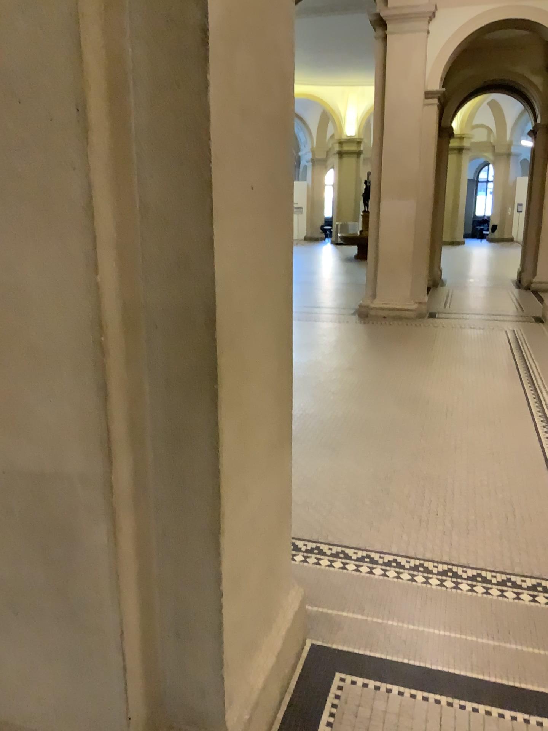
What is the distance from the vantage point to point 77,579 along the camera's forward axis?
143 centimetres

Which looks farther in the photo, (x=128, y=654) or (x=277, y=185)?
(x=277, y=185)

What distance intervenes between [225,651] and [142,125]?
52.8 inches

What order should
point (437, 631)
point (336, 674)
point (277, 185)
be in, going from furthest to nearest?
point (437, 631)
point (336, 674)
point (277, 185)

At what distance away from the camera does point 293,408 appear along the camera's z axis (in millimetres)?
4824

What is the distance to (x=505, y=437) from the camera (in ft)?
14.1

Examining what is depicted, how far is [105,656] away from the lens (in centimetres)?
146

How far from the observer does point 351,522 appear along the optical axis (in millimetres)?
3160

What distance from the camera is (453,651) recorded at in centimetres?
224

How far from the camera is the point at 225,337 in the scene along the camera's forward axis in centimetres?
148

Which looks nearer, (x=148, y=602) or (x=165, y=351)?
(x=165, y=351)

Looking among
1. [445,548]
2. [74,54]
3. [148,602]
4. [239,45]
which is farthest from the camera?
[445,548]

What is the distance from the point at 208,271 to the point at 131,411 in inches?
14.6

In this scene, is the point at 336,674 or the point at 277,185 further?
the point at 336,674

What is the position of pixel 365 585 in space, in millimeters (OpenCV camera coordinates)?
(400, 985, 2633)

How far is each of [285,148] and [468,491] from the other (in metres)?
2.46

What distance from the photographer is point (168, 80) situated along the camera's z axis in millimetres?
1271

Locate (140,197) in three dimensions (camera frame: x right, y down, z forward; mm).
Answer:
(-294, -355, 1347)

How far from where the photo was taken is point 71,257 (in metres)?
1.23

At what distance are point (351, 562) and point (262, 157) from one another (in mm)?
1929

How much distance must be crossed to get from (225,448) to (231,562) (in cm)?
33

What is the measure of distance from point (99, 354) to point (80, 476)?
0.29 meters

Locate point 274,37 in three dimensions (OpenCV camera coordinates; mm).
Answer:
(3, -865, 1644)
